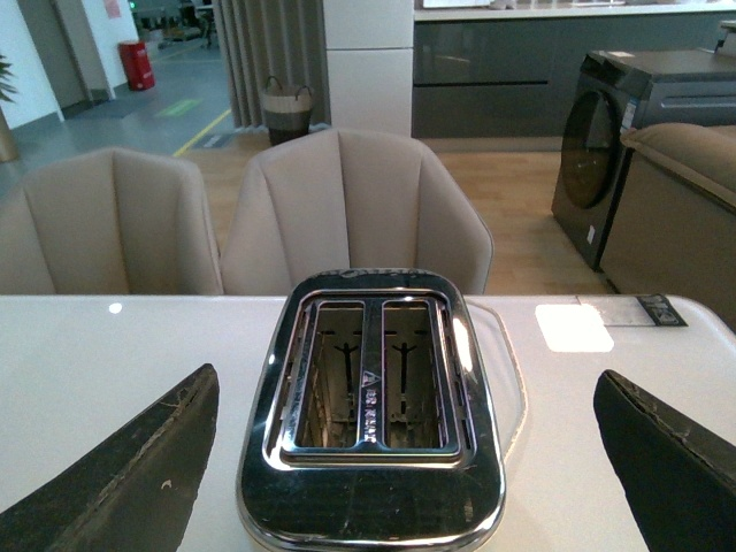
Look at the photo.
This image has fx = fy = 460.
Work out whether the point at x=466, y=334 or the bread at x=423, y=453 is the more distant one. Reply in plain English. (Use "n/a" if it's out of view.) n/a
At which pixel can you see a silver toaster, and how far away, in m? (Use "n/a" if it's out of view.) x=368, y=403, 0.284 m
Is the point at x=92, y=480 more in the foreground than the washing machine? (Use "n/a" if it's out of view.) yes
